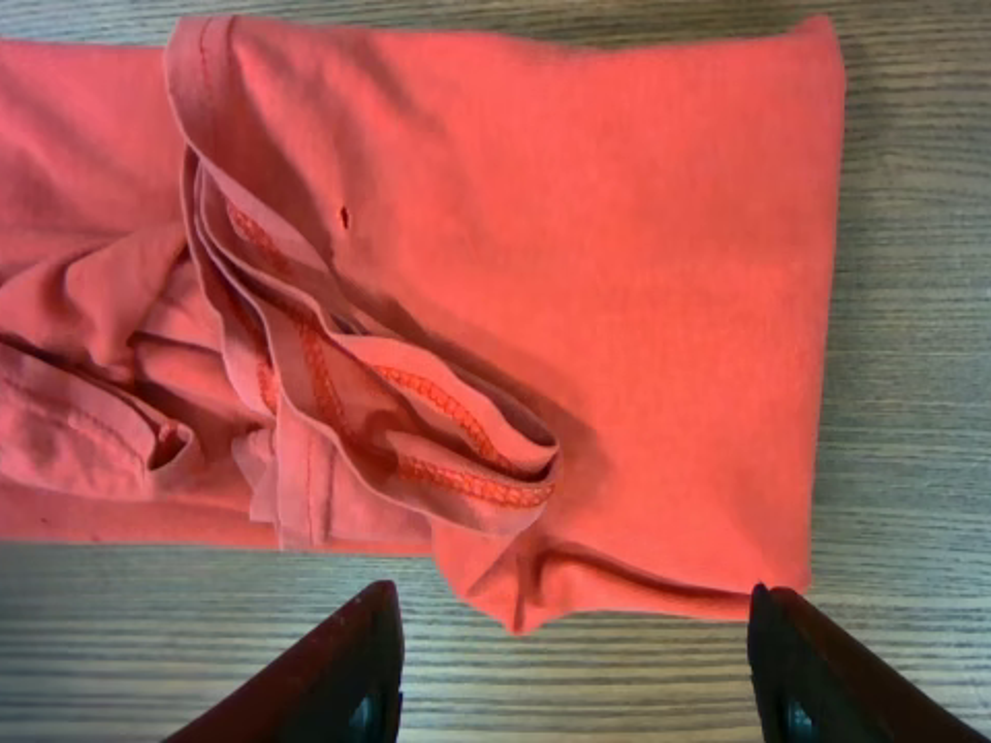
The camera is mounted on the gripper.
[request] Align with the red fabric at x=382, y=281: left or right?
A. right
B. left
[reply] B.
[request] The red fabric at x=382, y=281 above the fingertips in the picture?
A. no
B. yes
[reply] B.
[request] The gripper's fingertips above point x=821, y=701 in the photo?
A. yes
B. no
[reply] A.
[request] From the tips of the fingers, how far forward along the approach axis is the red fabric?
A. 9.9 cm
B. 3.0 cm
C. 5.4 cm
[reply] A.
